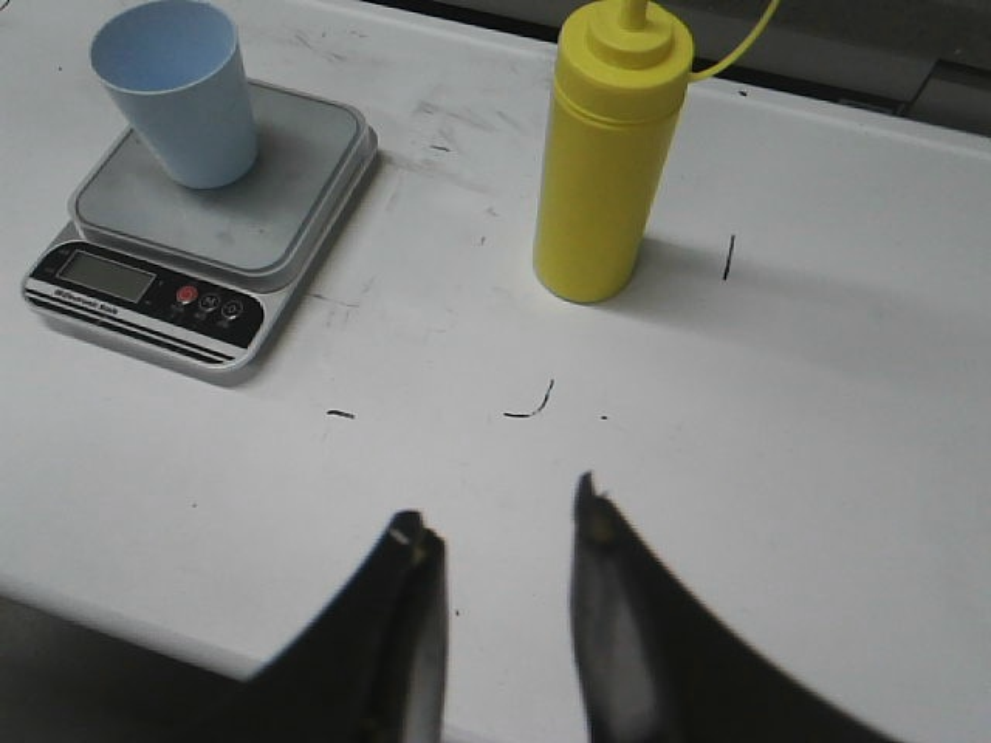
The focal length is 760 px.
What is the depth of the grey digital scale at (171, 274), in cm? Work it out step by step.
Real size ≈ 14.9 cm
Edges: (102, 159), (306, 276)
Size in the image = sqrt((306 - 102)^2 + (276 - 159)^2) = 235 px
Depth = focal length * real size / size in the image = 760 * 14.9 / 235 = 48.2 cm
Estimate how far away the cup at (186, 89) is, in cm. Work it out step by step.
Real size ≈ 6.8 cm
Edges: (132, 126), (239, 55)
Size in the image = sqrt((239 - 132)^2 + (126 - 55)^2) = 128 px
Depth = focal length * real size / size in the image = 760 * 6.8 / 128 = 40.4 cm
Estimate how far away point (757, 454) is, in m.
0.42
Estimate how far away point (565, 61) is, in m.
0.33
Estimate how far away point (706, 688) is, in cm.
6.7
